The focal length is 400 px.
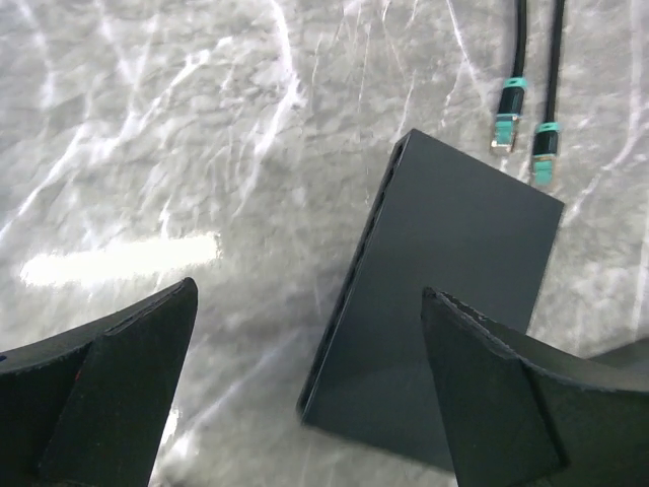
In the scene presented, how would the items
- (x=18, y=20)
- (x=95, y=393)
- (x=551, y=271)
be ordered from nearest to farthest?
(x=95, y=393) < (x=18, y=20) < (x=551, y=271)

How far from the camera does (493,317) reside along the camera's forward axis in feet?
0.682

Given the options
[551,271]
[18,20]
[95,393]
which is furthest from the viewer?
[551,271]

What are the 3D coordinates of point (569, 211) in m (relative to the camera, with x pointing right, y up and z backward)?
(0.158, 0.022, -0.252)

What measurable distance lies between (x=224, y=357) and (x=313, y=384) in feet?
0.162

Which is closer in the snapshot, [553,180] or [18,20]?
[18,20]

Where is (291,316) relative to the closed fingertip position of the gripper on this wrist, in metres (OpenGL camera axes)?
(-0.011, -0.020, -0.063)

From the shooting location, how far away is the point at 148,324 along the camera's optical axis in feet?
0.360

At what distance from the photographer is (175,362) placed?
0.428 ft

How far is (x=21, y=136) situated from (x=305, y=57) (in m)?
0.151

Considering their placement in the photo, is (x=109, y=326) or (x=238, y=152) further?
(x=238, y=152)

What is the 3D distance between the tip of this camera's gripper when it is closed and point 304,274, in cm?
6.6

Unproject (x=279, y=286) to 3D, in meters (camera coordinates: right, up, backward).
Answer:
(-0.023, -0.022, -0.212)

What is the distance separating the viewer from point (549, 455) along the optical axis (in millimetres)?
65

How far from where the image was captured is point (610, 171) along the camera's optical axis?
0.260 metres

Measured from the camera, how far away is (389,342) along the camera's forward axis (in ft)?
0.641

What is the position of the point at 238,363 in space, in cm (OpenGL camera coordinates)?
(-4.4, -6.1, -20.5)

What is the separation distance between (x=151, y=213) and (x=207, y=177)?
0.034m

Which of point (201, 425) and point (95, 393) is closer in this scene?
point (95, 393)

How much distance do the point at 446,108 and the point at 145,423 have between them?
0.224 metres

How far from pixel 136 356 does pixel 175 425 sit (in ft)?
0.373

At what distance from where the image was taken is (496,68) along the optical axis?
0.249 meters

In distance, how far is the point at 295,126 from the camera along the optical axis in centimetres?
22.0

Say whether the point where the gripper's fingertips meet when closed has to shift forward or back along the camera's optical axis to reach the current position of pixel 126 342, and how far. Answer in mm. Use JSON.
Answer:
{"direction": "back", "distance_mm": 51}

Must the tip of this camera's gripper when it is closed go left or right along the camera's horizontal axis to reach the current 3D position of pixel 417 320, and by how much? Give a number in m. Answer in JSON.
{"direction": "right", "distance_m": 0.053}

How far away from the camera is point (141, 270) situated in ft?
0.652

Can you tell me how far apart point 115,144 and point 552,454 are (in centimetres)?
21.6
